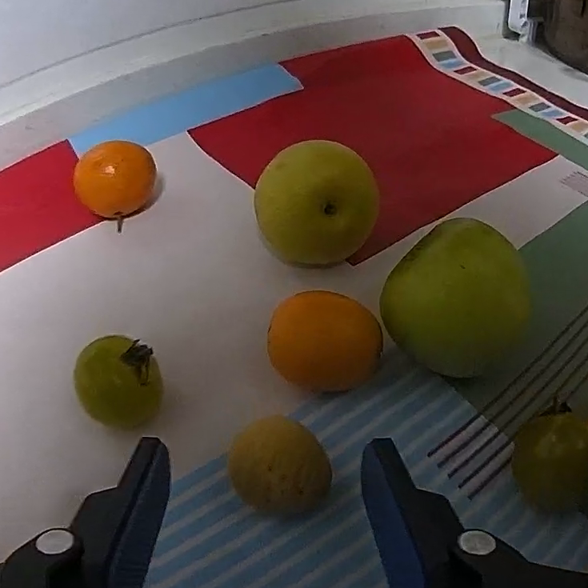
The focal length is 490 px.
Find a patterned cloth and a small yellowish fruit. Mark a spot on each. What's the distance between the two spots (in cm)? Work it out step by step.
Patterned cloth: pixel (431, 134), depth ~ 27.1 cm
Small yellowish fruit: pixel (279, 466), depth ~ 12.1 cm
Difference in the image plane ~ 18.0 cm
Depth difference = 27.1 - 12.1 = 15.0 cm
Distance = sqrt(difference in the image plane**2 + depth difference**2) = sqrt(18.0**2 + 15.0**2) = 23.4 cm
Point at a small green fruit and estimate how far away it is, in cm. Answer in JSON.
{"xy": [117, 382], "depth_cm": 14.2}
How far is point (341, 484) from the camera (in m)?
0.14
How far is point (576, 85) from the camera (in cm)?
35.4
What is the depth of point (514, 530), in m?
0.12
